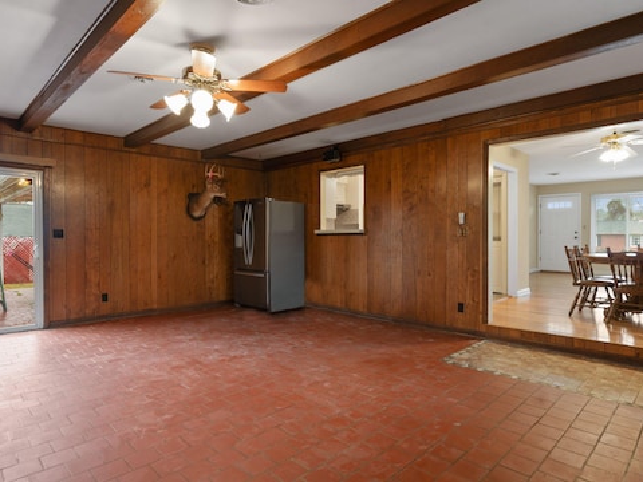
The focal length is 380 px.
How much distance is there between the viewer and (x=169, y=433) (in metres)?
2.28

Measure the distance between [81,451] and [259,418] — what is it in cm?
99

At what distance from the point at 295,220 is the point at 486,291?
3.02 meters

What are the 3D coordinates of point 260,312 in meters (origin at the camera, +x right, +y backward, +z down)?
(-0.94, -5.84, 1.09)

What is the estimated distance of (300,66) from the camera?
2822mm

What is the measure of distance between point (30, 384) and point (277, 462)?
7.51 ft

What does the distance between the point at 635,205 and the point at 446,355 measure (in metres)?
8.56

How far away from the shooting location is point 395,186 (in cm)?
520

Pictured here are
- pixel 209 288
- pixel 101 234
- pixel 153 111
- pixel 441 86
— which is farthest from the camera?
pixel 209 288

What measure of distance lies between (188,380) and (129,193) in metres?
3.43

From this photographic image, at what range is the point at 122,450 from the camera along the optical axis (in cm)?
209

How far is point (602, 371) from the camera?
333cm

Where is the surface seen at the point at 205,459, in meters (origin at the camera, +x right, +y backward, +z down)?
(-0.61, -2.02, 1.16)

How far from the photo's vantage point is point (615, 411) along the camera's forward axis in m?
2.58

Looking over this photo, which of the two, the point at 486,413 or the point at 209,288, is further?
the point at 209,288

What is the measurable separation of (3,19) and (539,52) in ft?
11.9

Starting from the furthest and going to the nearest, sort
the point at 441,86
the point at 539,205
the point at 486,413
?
1. the point at 539,205
2. the point at 441,86
3. the point at 486,413

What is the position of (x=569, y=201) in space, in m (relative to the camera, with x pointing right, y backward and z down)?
(6.48, -10.06, -1.03)

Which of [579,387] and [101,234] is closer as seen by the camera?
[579,387]

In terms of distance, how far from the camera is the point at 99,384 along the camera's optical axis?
2.99 m

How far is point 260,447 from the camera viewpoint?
2.13m

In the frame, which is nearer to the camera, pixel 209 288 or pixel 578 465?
pixel 578 465

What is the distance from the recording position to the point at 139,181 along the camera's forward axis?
5560 mm
